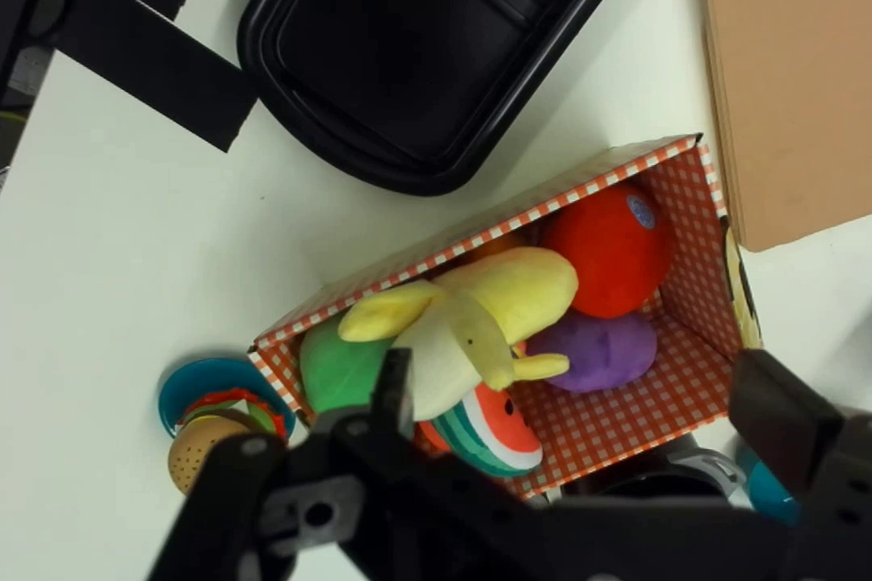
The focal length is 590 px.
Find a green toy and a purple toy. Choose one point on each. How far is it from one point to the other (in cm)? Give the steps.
Green toy: pixel (339, 361), depth ≈ 32.6 cm
Purple toy: pixel (608, 345), depth ≈ 37.0 cm
Gap in the image plane ≈ 16.0 cm
Depth gap = 37.0 - 32.6 = 4.4 cm
Straight-line distance = √(gap in the image plane² + depth gap²) = √(16.0² + 4.4²) = 16.6 cm
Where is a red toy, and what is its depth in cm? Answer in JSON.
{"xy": [608, 232], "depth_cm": 32.8}
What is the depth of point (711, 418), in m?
0.366
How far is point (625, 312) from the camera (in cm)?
35.6
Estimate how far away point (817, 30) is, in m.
0.353
